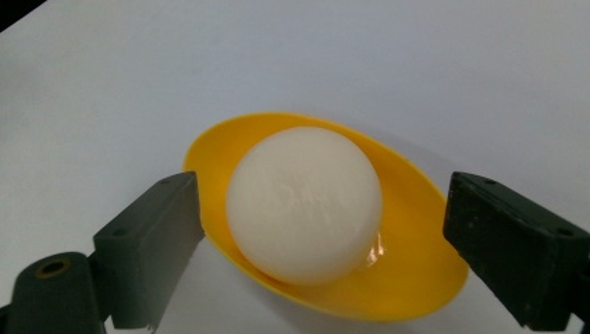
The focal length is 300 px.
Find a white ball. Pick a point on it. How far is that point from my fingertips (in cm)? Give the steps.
Where the fingertips would meet: pixel (318, 184), depth ≈ 11.2 cm
White ball: pixel (304, 198), depth ≈ 11.8 cm
Forward = object depth − fingertip depth = 11.8 − 11.2 = 0.6 cm
Right of the fingertips ≈ -0.5 cm
Down from the fingertips ≈ 0.6 cm
Straight-line distance = √(forward² + right² + down²) = √(0.6² + (-0.5)² + 0.6²) = 1.0 cm
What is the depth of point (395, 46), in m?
0.221
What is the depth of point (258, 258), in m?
0.120
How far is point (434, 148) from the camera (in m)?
0.184
